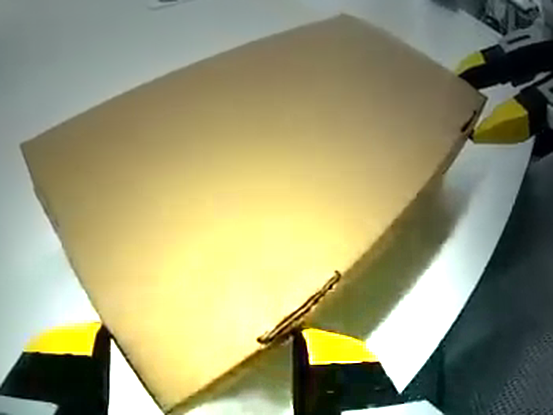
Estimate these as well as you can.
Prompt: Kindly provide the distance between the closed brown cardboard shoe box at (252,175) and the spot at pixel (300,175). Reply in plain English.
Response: As the crow flies, the closed brown cardboard shoe box at (252,175) to the spot at pixel (300,175) is 2.1 cm.

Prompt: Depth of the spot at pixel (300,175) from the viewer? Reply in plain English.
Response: From the lens, the spot at pixel (300,175) is about 14.7 cm away.

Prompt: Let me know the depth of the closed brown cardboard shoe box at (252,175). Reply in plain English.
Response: By my estimate, the closed brown cardboard shoe box at (252,175) is 14.3 cm from the camera.

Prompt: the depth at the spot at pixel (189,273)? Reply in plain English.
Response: The spot at pixel (189,273) is at a depth of 11.4 cm.

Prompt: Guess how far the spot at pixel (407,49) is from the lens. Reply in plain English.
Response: The depth of the spot at pixel (407,49) is 24.8 cm.

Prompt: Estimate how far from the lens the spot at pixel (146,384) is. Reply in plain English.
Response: From the viewpoint of this photo, the spot at pixel (146,384) is 9.0 cm away.

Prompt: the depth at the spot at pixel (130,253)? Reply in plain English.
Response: The depth of the spot at pixel (130,253) is 11.4 cm.

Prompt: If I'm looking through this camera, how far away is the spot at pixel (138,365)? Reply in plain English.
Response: The scene depth at the spot at pixel (138,365) is 9.3 cm.

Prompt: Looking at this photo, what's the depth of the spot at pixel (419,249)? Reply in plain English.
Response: The spot at pixel (419,249) appears at a camera distance of 24.8 cm.

